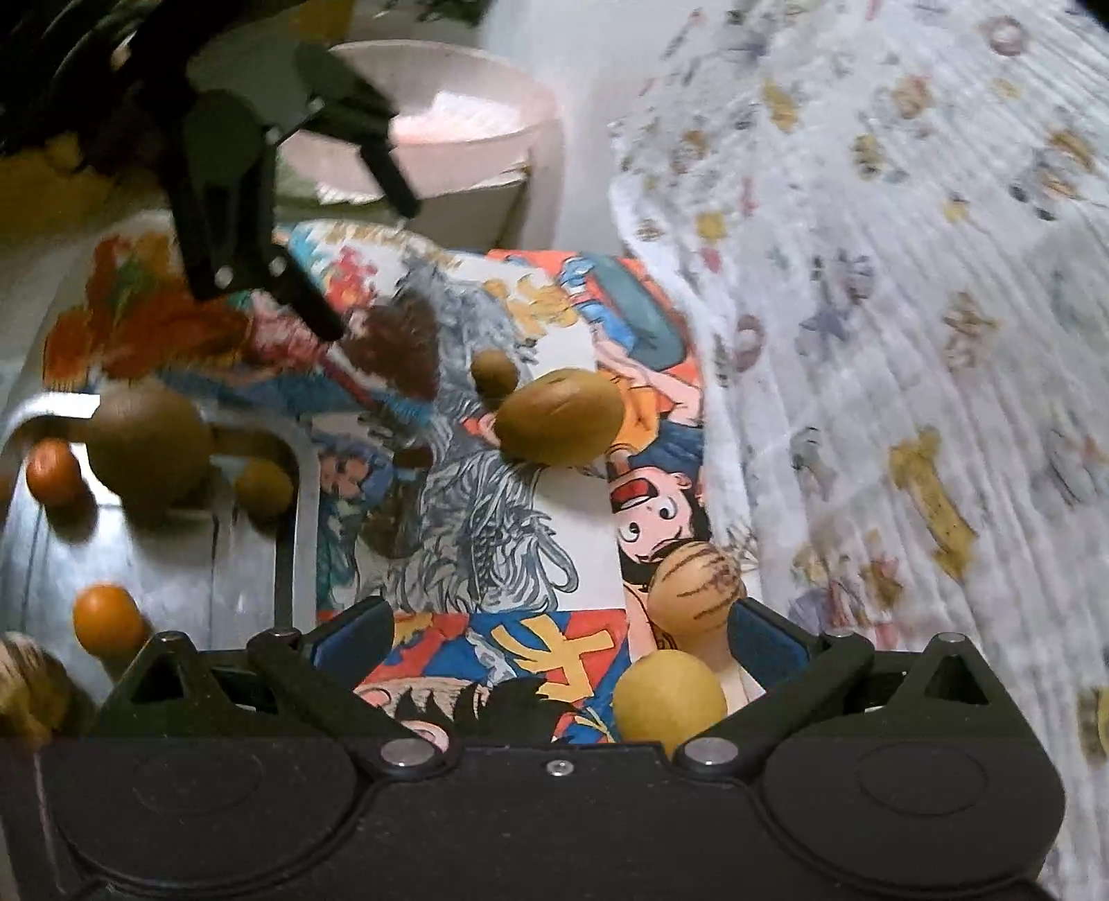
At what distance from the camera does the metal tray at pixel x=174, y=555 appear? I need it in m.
0.20 m.

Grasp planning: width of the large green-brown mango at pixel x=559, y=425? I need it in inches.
3 in.

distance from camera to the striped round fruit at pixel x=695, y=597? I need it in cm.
26 cm.

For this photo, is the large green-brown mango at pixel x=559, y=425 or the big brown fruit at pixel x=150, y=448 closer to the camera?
The big brown fruit.

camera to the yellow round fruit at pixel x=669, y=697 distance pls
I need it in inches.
9 in.

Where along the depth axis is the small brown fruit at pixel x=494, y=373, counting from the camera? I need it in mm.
297 mm.

